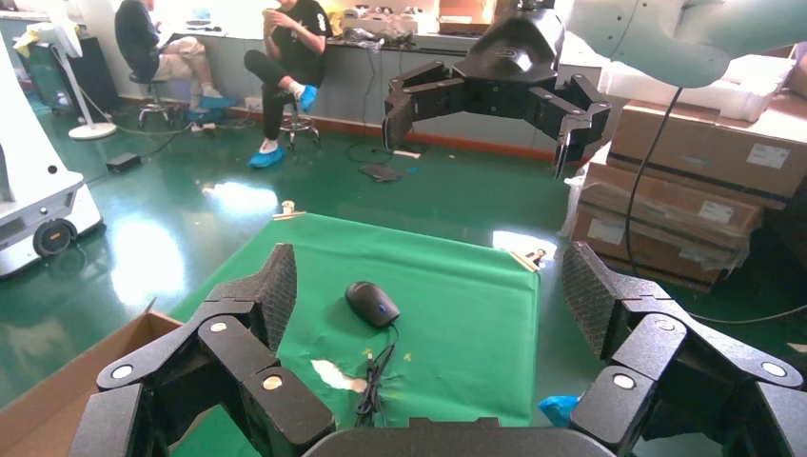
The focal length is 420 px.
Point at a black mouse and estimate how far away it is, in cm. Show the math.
Location: (371, 304)
Opposite edges: (352, 284), (390, 323)
Size in the image = √((390 − 352)² + (323 − 284)²) = 54 px
Real size ≈ 9.3 cm
Depth = focal length × real size ÷ size in the image = 420 × 9.3 ÷ 54 = 72.3 cm
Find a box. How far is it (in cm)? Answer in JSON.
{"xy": [40, 419], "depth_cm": 50.7}
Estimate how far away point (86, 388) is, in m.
0.55
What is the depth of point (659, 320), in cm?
10.6
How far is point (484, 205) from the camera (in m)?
2.53
